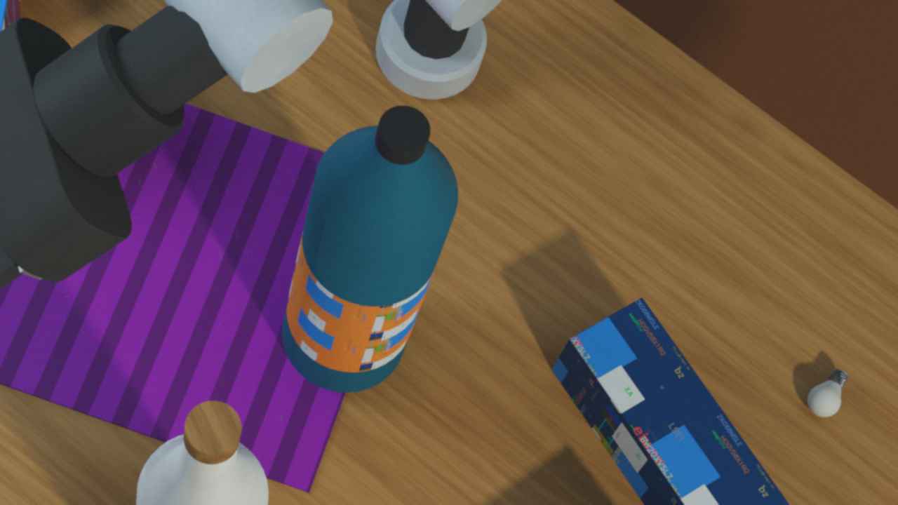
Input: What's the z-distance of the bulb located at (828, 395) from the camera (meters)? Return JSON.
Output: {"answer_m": 1.42}
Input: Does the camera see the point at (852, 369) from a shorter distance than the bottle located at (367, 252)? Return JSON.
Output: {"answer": false}
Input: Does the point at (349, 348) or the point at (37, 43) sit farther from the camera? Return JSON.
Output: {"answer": "point at (349, 348)"}
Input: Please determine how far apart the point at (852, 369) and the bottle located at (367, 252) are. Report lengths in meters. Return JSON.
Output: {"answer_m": 0.45}
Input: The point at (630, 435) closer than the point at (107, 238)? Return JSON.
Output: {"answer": false}
